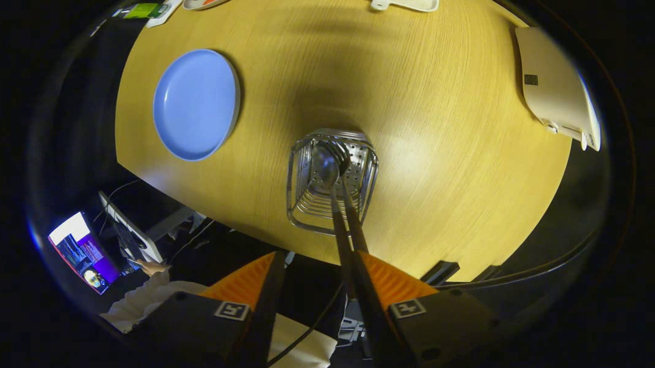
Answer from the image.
[INFO] camera depth of the spot at (458, 237): 11.2 inches.
[INFO] camera depth of the spot at (258, 137): 10.6 inches.
[INFO] camera depth of the spot at (392, 257): 12.9 inches.
[INFO] camera depth of the spot at (249, 293): 3.2 inches.
[INFO] camera depth of the spot at (431, 196): 10.4 inches.
[INFO] camera depth of the spot at (307, 73): 8.6 inches.
